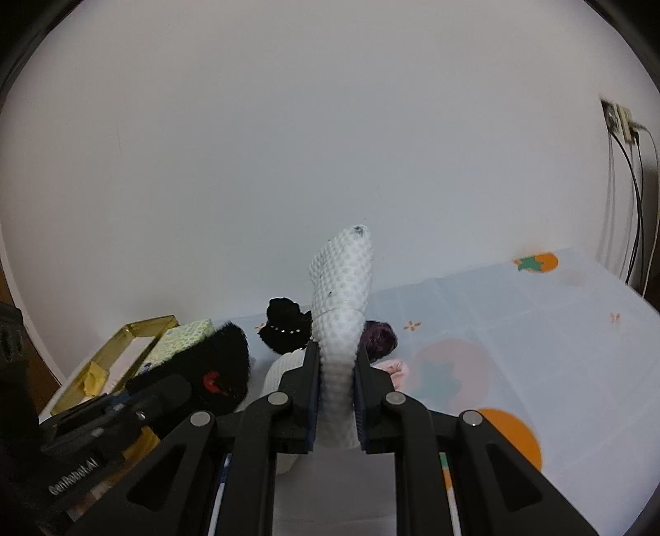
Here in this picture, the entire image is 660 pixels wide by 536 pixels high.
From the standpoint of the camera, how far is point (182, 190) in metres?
0.319

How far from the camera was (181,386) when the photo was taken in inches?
4.82

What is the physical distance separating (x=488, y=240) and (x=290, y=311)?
0.305m

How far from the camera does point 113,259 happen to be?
38.1cm

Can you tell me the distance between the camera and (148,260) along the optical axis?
37.8cm

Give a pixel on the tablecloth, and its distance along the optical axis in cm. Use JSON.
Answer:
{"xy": [515, 330], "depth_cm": 22.0}

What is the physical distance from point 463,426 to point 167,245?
450 millimetres

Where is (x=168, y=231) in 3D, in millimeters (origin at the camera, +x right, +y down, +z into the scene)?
(-268, -82, 351)

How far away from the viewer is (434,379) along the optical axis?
208 mm

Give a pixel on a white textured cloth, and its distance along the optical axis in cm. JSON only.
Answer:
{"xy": [342, 289], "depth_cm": 11.5}

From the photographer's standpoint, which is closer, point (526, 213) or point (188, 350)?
point (188, 350)

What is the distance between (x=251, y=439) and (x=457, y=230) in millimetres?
356

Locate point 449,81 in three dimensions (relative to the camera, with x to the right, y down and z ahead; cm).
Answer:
(15.4, -26.2, 22.8)

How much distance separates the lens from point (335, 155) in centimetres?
29.4

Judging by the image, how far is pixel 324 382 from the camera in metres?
0.104

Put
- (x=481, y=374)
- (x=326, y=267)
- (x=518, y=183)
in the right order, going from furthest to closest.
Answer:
(x=518, y=183) → (x=481, y=374) → (x=326, y=267)

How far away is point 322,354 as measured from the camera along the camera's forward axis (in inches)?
4.19

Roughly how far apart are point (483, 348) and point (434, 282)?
14.9cm

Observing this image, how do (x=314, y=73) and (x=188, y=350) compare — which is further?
(x=314, y=73)
